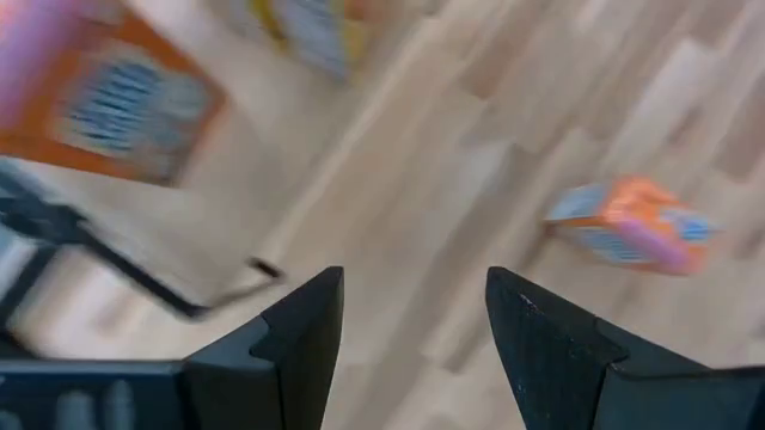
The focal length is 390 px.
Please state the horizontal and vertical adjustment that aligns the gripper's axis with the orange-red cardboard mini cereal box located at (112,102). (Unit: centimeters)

13.1cm to the left, 4.6cm up.

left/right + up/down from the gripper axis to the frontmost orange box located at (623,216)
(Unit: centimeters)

15.9cm to the right, 3.7cm down.

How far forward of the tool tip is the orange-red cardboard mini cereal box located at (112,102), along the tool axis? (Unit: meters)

~0.080m.

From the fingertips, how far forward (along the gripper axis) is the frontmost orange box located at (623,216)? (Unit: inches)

~6.4in.

